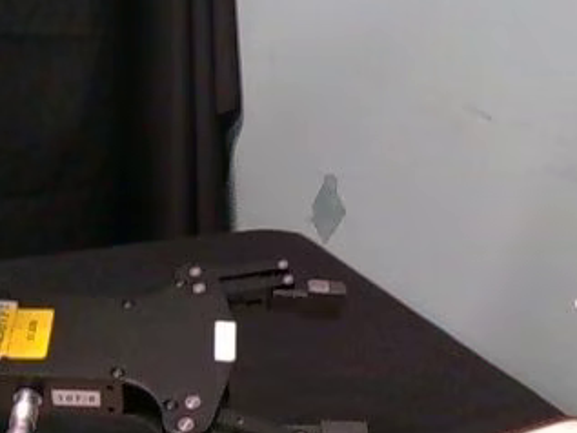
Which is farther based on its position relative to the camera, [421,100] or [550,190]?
[421,100]

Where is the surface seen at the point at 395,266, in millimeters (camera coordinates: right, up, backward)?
(100, -47, -659)

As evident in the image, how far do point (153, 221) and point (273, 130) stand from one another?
194mm

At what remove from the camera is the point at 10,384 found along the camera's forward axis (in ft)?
0.88

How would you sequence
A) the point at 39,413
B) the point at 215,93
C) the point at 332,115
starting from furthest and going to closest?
1. the point at 215,93
2. the point at 332,115
3. the point at 39,413

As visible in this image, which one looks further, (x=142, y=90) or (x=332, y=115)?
(x=142, y=90)

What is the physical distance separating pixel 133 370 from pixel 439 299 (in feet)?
1.25

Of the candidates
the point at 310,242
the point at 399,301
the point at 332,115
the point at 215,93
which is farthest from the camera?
the point at 215,93

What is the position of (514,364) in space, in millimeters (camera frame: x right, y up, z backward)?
(172, -113, -530)

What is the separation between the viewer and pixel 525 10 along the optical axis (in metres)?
0.49

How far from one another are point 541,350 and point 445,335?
0.306ft

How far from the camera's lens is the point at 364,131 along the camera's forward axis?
2.223ft

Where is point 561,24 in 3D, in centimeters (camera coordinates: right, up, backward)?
(17.8, 12.5, -46.5)

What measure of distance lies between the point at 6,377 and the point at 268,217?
2.063ft

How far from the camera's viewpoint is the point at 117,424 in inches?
17.70

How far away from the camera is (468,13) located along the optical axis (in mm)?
540

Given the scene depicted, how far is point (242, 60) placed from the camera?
889 millimetres

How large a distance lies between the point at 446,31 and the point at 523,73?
8.8 centimetres

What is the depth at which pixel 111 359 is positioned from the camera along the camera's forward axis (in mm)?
274

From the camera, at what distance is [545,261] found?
494 millimetres

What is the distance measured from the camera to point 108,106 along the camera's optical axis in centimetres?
88.3

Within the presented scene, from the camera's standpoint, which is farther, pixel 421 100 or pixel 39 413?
pixel 421 100

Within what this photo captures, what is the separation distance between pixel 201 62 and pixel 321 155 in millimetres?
205
